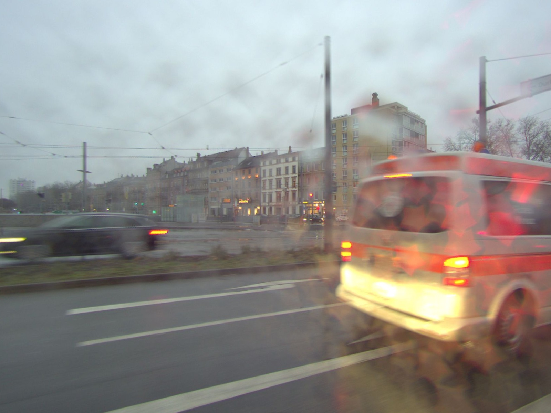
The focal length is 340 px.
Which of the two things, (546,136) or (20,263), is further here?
(546,136)

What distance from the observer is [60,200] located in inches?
1118

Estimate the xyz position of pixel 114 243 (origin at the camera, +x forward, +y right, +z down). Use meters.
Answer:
(10.71, -5.06, 1.13)

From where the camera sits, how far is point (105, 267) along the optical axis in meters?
7.63

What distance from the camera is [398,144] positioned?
2864 inches

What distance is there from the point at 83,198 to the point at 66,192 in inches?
116

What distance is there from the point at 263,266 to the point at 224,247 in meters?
3.12

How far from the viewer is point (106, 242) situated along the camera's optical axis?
10541 mm

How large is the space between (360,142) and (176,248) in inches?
2711

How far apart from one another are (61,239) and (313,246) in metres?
8.11

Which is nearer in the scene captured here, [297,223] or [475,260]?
[475,260]

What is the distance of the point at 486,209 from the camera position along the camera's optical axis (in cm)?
345

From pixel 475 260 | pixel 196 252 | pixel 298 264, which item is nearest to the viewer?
pixel 475 260

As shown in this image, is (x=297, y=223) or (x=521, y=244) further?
(x=297, y=223)

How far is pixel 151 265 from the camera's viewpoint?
8196 millimetres

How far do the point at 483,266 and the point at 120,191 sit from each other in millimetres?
56636

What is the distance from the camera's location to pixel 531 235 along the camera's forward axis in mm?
3412

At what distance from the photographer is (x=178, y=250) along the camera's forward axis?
33.1 feet

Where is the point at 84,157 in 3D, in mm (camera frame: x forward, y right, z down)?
(29248, -16363, -4051)

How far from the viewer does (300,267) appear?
8235mm

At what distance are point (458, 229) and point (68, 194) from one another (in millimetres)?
34493

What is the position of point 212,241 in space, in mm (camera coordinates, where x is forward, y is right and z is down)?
(9499, -1745, 936)

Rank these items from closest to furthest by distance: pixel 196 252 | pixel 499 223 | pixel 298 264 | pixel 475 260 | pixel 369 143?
pixel 475 260
pixel 499 223
pixel 298 264
pixel 196 252
pixel 369 143
